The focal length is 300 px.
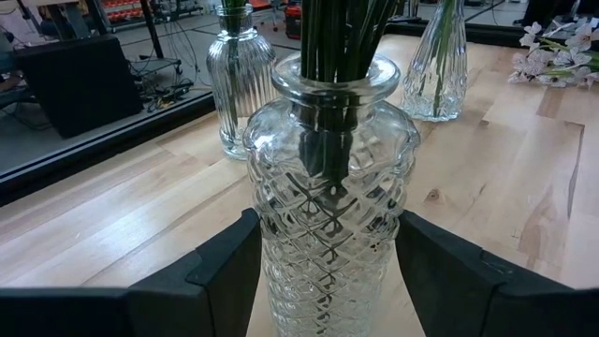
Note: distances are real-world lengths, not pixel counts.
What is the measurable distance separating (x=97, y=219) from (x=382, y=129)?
0.241m

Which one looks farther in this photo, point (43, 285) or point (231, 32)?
point (231, 32)

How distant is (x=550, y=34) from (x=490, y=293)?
1.733ft

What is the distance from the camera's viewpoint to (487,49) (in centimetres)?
53.8

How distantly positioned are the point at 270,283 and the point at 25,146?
2.715m

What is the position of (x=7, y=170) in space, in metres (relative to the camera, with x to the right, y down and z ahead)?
(-0.254, 0.000, 0.260)

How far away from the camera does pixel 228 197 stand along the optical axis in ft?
0.815

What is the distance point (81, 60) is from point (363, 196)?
255.5 cm

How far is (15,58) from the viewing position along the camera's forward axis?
1.814 m

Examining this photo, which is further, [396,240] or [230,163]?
[230,163]

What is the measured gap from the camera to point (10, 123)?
2366mm

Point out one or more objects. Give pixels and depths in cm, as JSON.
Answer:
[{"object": "diamond-cut vase", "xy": [327, 206], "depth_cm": 8.7}]

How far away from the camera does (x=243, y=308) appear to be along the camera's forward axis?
8.3 cm

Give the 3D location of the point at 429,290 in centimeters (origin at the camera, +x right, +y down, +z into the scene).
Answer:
(3.4, 3.2, 8.2)

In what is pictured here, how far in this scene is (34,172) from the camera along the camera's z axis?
0.263 m

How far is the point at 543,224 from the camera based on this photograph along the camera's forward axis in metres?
0.207

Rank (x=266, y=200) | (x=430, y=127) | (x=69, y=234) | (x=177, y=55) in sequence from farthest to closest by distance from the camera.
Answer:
(x=177, y=55) > (x=430, y=127) > (x=69, y=234) > (x=266, y=200)

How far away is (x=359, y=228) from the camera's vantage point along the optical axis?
93mm
